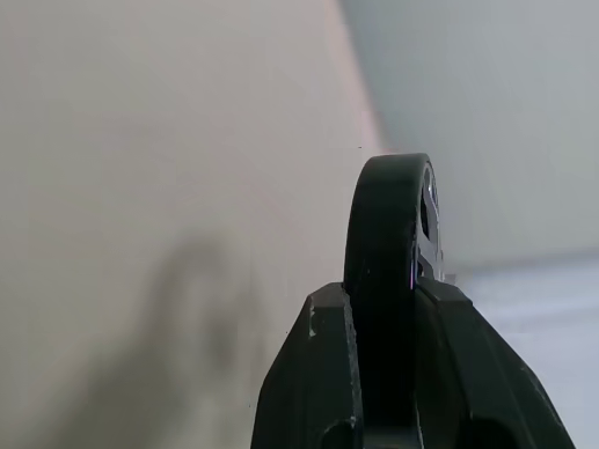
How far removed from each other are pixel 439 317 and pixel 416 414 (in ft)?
0.071

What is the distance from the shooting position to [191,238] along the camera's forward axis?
192mm

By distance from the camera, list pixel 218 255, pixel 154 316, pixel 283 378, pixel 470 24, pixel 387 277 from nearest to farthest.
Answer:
pixel 283 378 → pixel 387 277 → pixel 154 316 → pixel 218 255 → pixel 470 24

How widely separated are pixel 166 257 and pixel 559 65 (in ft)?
2.869

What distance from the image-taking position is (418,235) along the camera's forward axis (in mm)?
100

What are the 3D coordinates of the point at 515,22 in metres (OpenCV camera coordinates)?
(0.379, -0.357, 0.791)

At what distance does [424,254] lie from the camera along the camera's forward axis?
0.349 ft

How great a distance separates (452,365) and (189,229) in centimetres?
14.3

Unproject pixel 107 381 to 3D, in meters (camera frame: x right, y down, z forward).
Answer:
(-0.058, 0.047, 0.138)

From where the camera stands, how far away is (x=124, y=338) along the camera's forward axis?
14.8 cm

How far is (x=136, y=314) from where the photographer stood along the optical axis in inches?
6.07

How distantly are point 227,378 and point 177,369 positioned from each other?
3.7 centimetres

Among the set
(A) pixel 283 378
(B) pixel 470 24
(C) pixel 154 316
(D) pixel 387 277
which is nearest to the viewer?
(A) pixel 283 378

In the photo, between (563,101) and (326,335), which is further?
(563,101)

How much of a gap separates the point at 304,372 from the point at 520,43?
906 millimetres

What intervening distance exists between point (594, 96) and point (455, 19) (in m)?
0.298

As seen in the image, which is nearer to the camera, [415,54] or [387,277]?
[387,277]

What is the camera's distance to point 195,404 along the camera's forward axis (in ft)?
0.573

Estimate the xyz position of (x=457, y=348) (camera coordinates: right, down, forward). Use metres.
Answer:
(0.025, 0.020, 0.070)

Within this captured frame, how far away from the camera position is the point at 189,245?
190 mm

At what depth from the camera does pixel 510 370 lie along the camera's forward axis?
66 mm

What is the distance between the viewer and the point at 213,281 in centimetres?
20.2

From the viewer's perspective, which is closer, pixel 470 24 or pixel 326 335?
pixel 326 335
